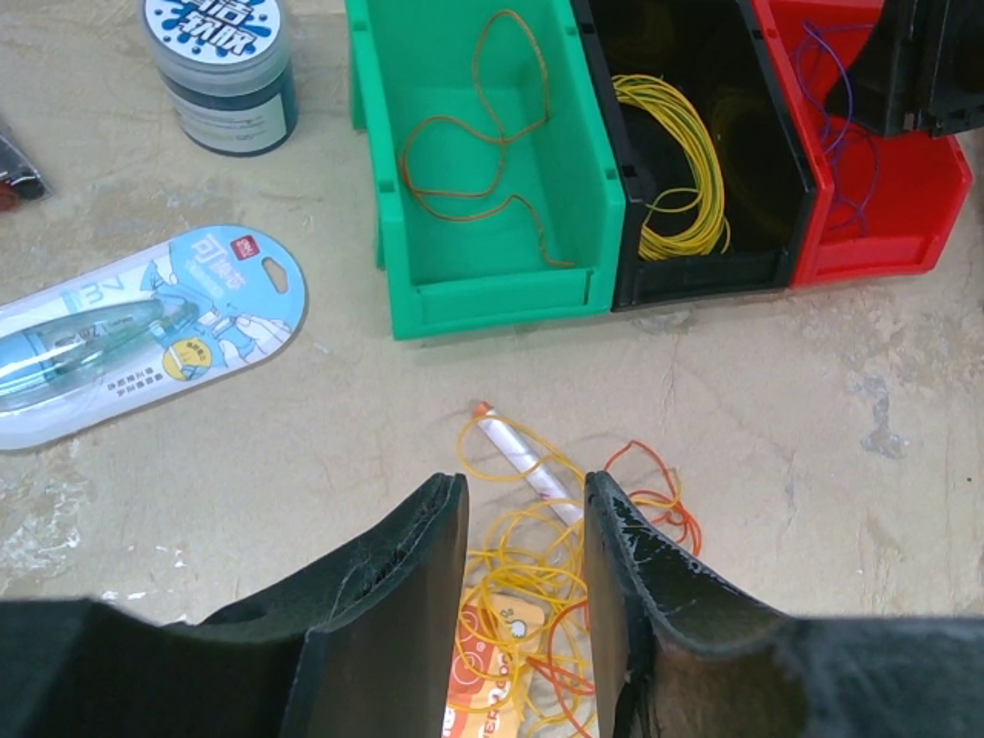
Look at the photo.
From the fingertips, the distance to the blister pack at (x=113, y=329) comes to 26.2 centimetres.
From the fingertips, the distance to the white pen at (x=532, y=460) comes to 21.1 centimetres.
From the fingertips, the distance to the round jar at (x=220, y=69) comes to 27.6 centimetres.
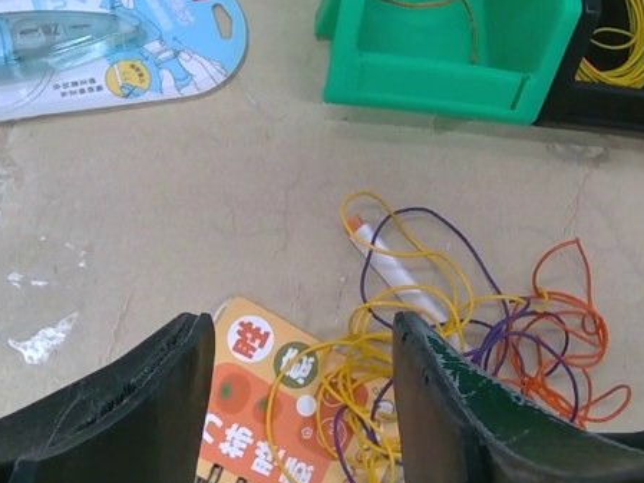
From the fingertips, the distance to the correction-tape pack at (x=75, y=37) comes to 22.7 centimetres.
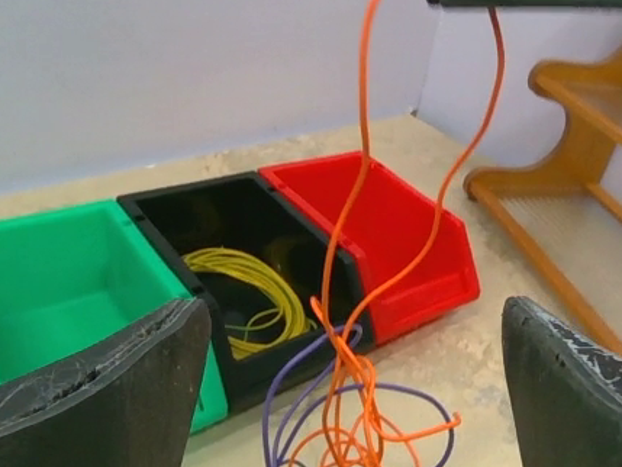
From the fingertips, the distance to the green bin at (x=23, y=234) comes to 35.6 centimetres.
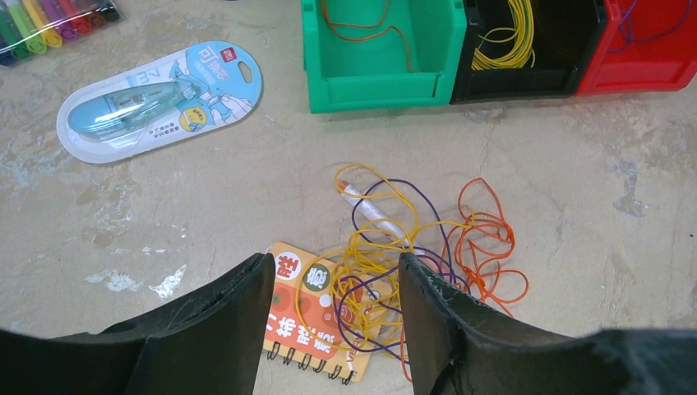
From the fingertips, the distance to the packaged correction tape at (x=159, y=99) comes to 22.7 centimetres.
